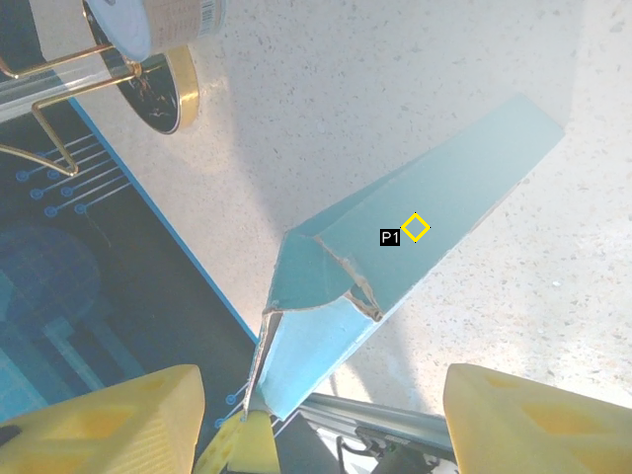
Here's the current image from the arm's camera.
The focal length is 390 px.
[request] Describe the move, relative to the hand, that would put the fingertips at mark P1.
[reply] Expressed in the hand's own frame, the displacement to mark P1 is 2.8 centimeters right, 2.4 centimeters up and 4.0 centimeters forward.
